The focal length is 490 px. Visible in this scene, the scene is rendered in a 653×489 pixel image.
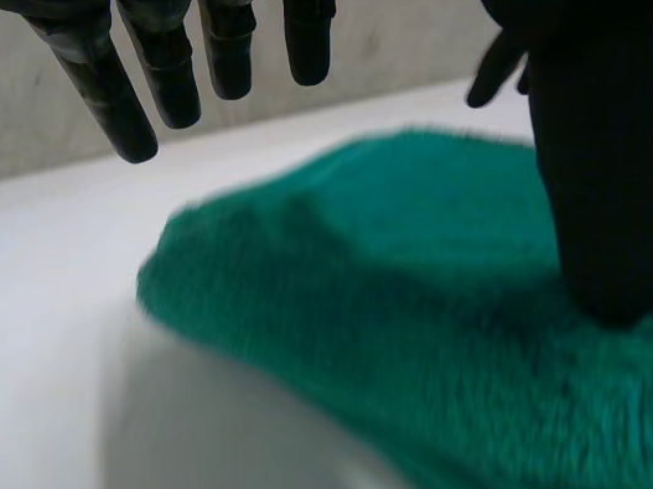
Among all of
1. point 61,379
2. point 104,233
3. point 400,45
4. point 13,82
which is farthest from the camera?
point 400,45

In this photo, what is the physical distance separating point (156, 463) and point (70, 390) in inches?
2.72

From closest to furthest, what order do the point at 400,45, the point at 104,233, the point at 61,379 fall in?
the point at 61,379
the point at 104,233
the point at 400,45

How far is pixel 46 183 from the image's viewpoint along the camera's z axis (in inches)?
20.97

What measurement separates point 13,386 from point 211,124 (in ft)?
1.52

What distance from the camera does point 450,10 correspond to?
2.327ft

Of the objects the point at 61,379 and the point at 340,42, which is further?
the point at 340,42

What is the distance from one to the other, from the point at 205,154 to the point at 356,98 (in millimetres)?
254

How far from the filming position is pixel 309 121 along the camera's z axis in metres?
0.64

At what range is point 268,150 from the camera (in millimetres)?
551

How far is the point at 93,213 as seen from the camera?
424 millimetres

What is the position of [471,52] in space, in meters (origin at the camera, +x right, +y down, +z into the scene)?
(0.219, -0.290, 0.747)

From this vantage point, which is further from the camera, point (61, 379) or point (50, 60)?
point (50, 60)

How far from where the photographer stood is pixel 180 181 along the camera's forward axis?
18.96 inches

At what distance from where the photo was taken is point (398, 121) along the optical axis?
604mm

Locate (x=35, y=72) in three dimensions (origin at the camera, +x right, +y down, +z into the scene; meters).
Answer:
(-0.328, -0.194, 0.553)

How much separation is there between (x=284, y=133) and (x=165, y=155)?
0.471 feet

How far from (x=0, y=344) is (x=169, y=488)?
14.6 centimetres

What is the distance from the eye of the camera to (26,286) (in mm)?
321

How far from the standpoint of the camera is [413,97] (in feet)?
2.28

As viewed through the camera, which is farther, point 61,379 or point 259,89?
point 259,89

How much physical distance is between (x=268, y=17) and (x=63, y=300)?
46.3 cm

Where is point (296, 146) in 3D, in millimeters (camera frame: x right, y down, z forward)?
(-33, -109, 548)
